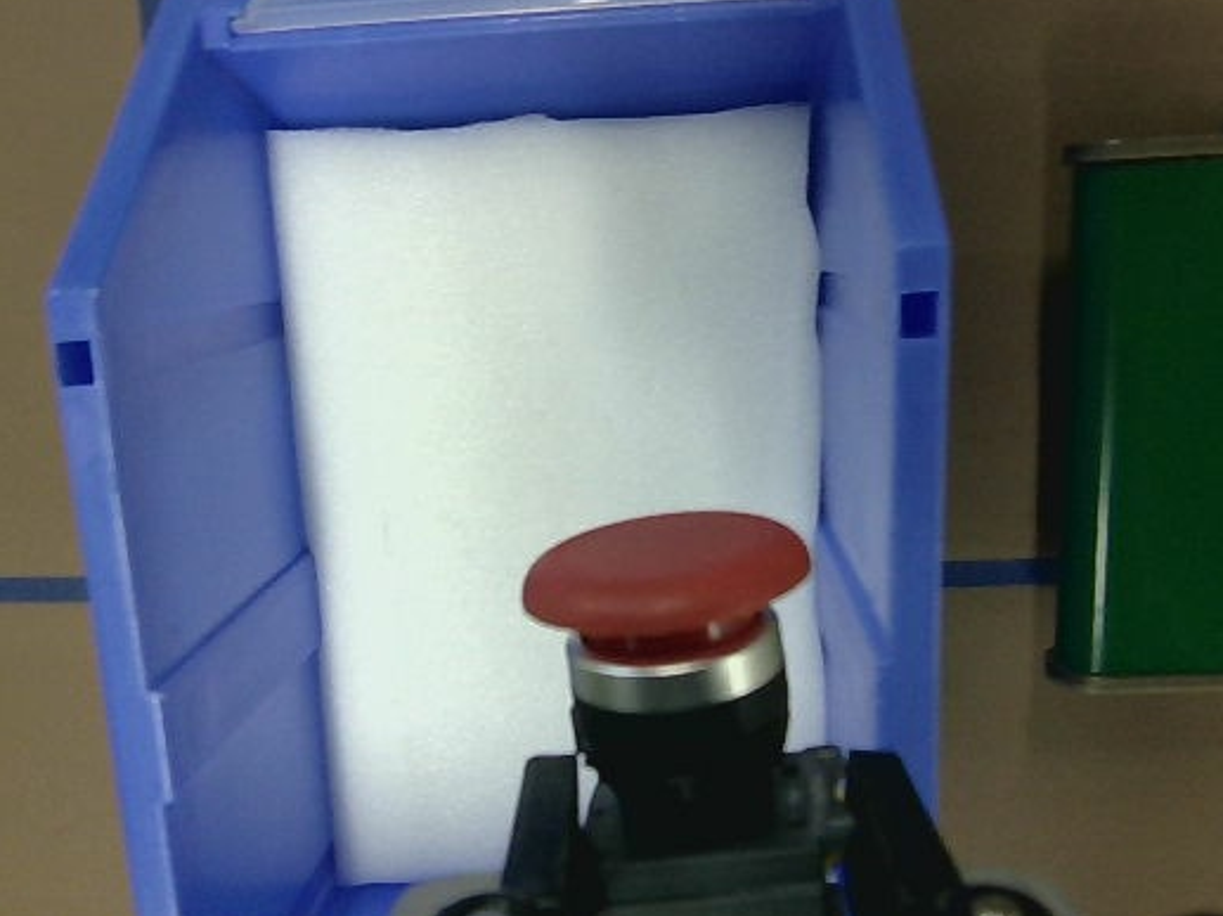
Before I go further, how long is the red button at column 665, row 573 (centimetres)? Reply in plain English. The longest side of the red button at column 665, row 573 is approximately 3 cm.
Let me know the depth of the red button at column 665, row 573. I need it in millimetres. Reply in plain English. The red button at column 665, row 573 sits 132 mm from the camera.
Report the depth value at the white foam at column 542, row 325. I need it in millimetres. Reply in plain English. From where the picture was taken, the white foam at column 542, row 325 is about 352 mm away.
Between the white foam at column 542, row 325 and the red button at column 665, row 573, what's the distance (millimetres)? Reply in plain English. In the real scene, the white foam at column 542, row 325 and the red button at column 665, row 573 are separated by 228 mm, point to point.
